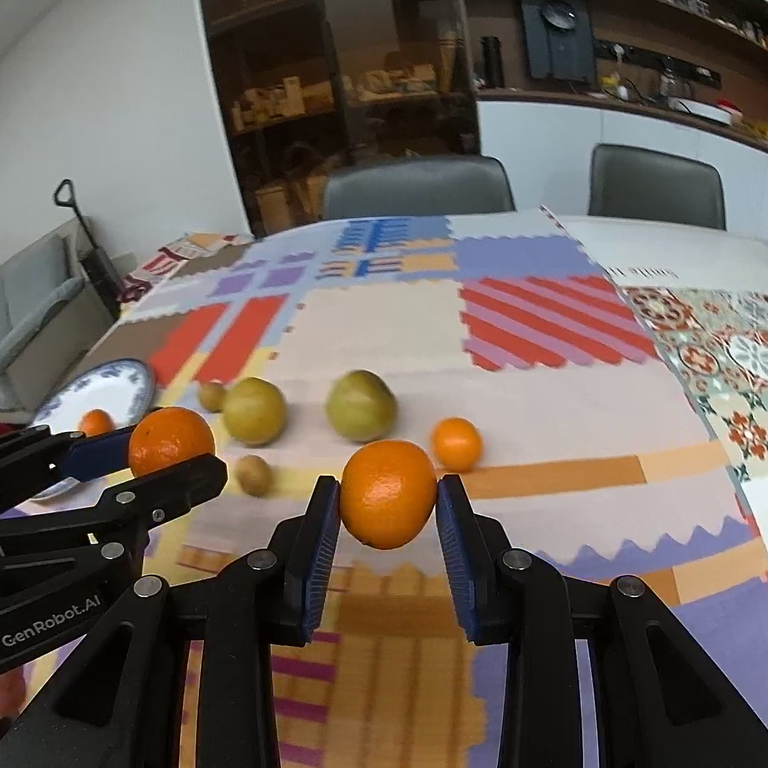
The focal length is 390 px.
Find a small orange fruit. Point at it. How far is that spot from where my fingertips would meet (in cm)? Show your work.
Where the fingertips would meet: at (391, 490), depth ~ 12.9 cm
Small orange fruit: at (387, 484), depth ~ 10.9 cm
Ahead = object depth - fingertip depth = 10.9 - 12.9 = -2.0 cm
Right of the fingertips ~ -0.1 cm
Down from the fingertips ~ -0.8 cm
Distance = sqrt(ahead**2 + right**2 + down**2) = sqrt((-2.0)**2 + (-0.1)**2 + (-0.8)**2) = 2.2 cm
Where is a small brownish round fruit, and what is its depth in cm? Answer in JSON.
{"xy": [254, 475], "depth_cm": 24.1}
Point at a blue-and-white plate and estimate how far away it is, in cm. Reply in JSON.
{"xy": [117, 387], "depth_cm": 37.5}
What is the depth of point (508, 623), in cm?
6.2
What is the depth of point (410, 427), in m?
0.283
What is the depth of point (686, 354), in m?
0.300
